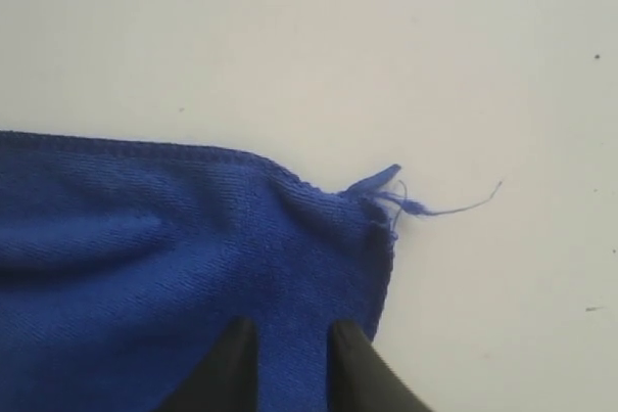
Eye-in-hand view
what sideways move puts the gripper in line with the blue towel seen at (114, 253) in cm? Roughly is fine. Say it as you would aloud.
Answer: Left six centimetres
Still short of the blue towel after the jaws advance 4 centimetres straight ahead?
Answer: Yes
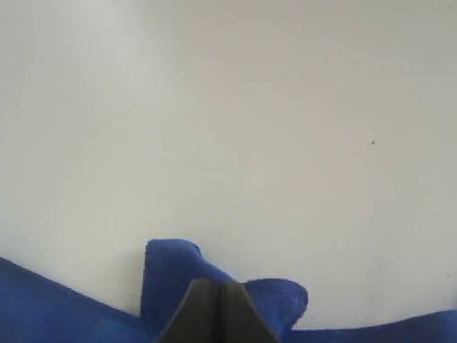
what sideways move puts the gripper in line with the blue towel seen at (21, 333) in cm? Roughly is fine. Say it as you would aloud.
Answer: Left eleven centimetres
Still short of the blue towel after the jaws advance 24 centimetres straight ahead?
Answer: No
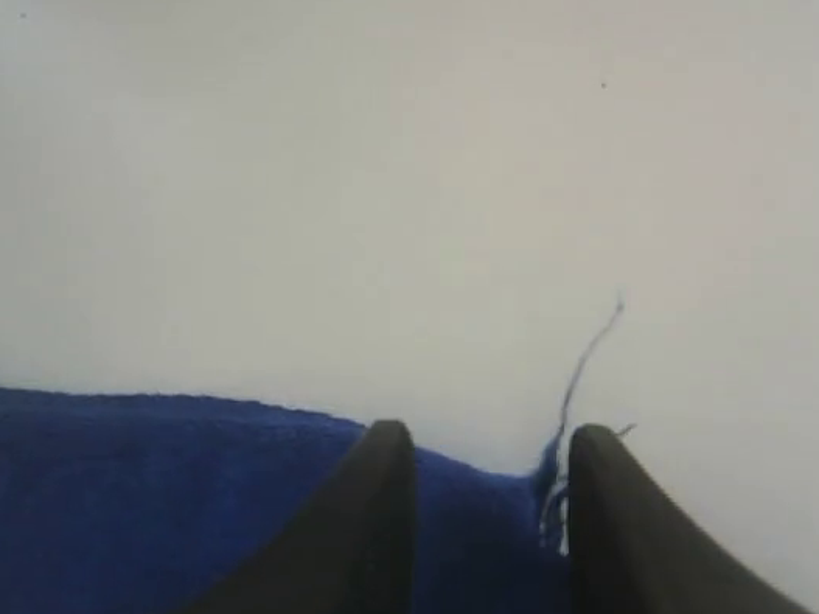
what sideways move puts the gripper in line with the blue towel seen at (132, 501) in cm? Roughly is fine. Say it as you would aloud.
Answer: Left seven centimetres
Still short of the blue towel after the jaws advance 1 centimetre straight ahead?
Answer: Yes
